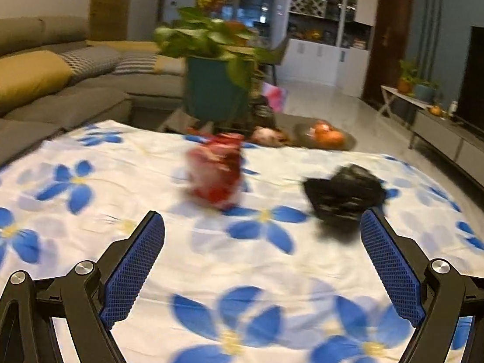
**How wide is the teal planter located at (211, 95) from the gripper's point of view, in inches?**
Around 6 in.

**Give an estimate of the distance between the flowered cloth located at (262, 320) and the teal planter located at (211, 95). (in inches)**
Around 20 in.

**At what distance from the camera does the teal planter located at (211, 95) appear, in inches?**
Around 24 in.

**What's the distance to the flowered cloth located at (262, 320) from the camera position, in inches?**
Around 7 in.

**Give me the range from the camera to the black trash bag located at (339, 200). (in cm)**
Around 28 cm.

